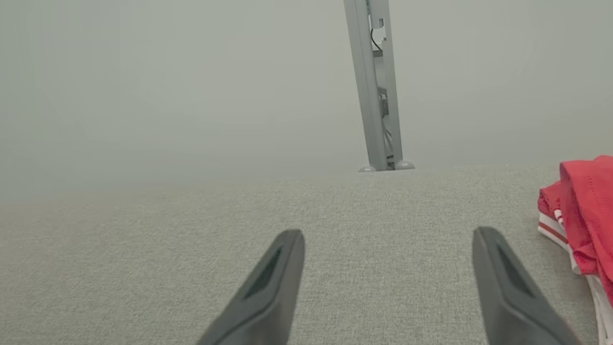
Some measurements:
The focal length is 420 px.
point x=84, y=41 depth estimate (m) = 0.861
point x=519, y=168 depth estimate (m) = 0.443
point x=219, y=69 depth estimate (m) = 0.818
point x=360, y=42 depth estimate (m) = 0.736
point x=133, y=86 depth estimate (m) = 0.876
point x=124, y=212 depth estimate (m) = 0.545
